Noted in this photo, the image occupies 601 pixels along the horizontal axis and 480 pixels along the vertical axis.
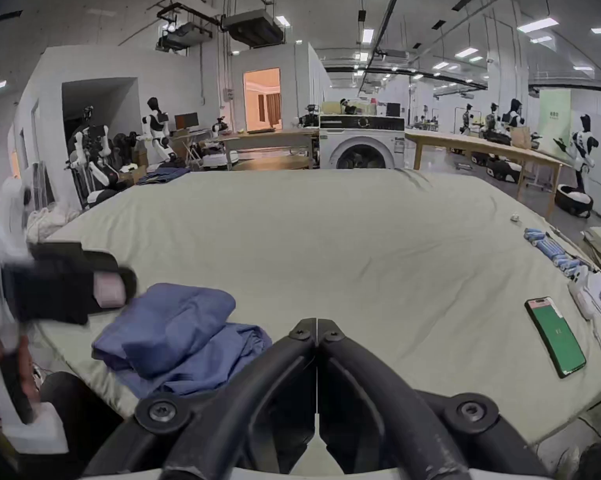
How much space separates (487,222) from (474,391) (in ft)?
1.74

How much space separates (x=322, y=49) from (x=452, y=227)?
8726 millimetres

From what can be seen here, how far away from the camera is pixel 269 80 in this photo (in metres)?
5.38

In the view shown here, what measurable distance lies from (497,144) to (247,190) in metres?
2.08

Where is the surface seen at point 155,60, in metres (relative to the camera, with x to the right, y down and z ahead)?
(-3.558, -4.083, 3.344)

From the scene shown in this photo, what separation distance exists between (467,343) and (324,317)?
0.677 feet

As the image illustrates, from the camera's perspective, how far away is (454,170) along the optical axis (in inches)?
138.01

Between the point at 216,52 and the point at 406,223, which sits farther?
the point at 216,52

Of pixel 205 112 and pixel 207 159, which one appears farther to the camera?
pixel 205 112

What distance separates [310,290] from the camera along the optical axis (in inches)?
13.95

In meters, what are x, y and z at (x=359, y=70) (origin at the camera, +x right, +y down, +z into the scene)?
(1.948, -5.824, 5.985)

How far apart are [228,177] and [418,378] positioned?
109.6 cm

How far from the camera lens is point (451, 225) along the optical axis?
1.636 ft

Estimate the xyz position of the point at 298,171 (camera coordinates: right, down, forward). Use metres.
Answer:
(-0.012, -0.342, 1.075)

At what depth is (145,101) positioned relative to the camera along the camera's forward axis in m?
3.54

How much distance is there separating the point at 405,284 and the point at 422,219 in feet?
0.92

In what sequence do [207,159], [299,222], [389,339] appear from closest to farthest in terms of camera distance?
[389,339] < [299,222] < [207,159]

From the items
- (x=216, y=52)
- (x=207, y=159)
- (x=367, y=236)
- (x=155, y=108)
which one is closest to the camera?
(x=367, y=236)

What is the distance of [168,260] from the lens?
44.4 centimetres

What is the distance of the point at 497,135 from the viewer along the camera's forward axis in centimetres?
140.7

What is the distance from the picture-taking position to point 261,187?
0.85 meters

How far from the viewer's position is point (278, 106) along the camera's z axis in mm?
5900
